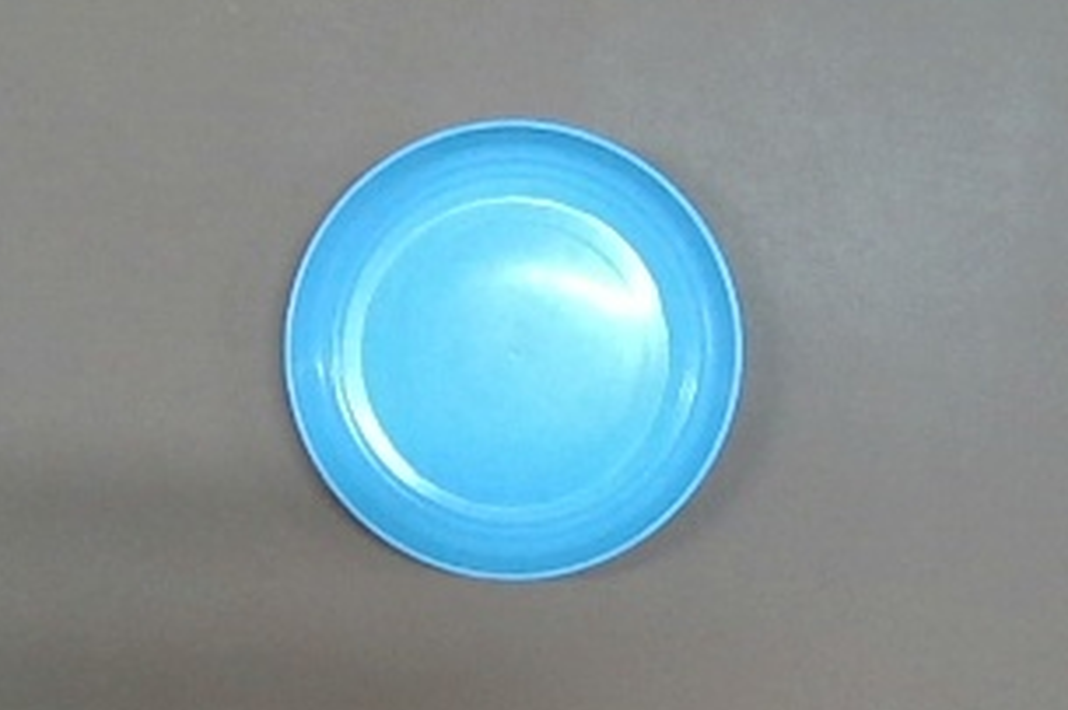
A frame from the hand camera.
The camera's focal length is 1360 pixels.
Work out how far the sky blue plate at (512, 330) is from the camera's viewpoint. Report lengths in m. 0.603
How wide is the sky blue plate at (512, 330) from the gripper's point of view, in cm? 19.7
